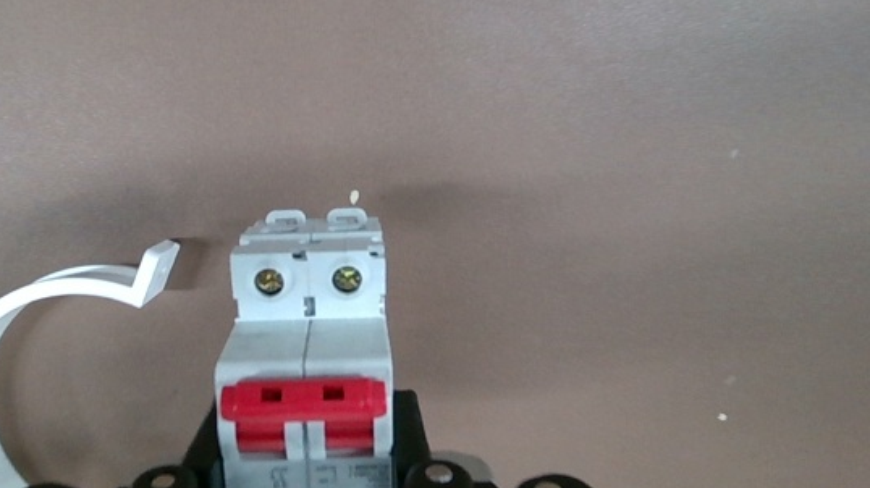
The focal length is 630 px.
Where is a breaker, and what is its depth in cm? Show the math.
Pixel: (304, 367)
Edges: (215, 384), (391, 379)
Apparent span = sqrt((391 - 215)^2 + (384 - 379)^2) = 176 px
Actual span: about 3.5 cm
Distance = focal length * actual span / apparent span = 630 * 3.5 / 176 = 12.5 cm
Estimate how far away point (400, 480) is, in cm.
12.4
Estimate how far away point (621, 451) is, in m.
0.236
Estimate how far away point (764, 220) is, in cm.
21.9
